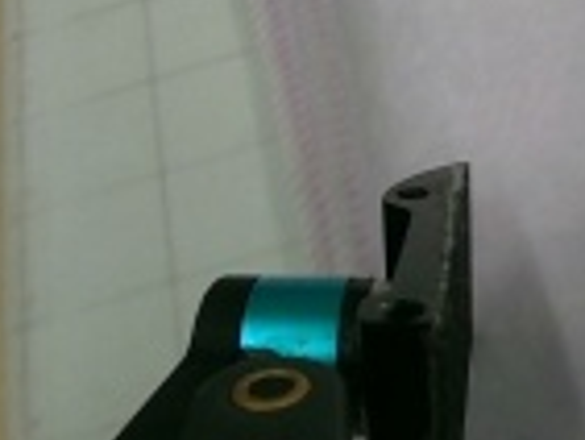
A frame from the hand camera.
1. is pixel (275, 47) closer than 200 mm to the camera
yep
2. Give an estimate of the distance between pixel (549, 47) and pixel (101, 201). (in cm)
7.4 cm or so.
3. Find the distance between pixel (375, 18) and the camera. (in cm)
Close to 15.0 cm.
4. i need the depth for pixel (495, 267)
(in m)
The depth is 0.122 m.
